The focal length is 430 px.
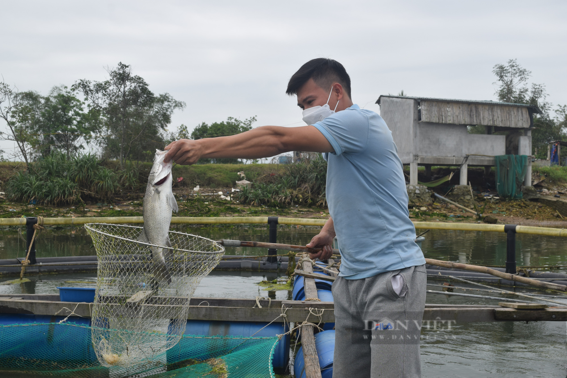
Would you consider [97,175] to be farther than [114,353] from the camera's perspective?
Yes

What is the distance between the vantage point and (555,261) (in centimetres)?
905

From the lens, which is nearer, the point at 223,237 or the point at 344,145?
the point at 344,145

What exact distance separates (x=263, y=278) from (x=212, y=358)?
3.34m

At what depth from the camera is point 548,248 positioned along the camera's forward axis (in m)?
11.2

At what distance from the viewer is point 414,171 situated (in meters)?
20.8

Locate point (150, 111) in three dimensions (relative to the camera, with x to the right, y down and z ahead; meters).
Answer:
(-6.70, -3.93, 21.80)

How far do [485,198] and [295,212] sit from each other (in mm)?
10240

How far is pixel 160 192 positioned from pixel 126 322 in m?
1.01

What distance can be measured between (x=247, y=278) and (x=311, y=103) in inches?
200

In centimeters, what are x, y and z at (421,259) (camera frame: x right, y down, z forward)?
(62, 31, 193)

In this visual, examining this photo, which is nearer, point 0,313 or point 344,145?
point 344,145

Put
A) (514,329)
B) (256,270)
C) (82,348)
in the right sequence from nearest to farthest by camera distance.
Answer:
(82,348)
(514,329)
(256,270)

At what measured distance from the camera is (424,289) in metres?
1.91

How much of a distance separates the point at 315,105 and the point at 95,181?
15.6 meters

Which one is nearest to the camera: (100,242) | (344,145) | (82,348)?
(344,145)

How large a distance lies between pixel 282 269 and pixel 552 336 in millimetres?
3930

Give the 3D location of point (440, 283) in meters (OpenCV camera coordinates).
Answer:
(2.48, 1.49, 6.83)

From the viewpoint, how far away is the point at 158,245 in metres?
2.93

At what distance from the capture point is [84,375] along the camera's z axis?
135 inches

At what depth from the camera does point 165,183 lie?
9.70ft

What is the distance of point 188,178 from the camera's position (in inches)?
813

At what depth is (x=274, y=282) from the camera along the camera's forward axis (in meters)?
6.57
